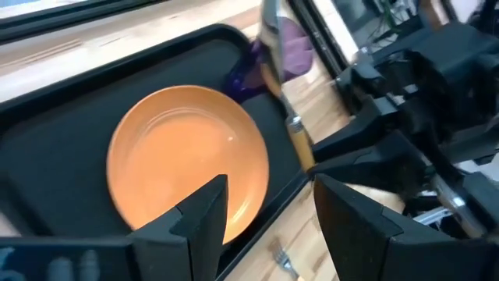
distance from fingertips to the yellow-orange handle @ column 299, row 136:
9.4 centimeters
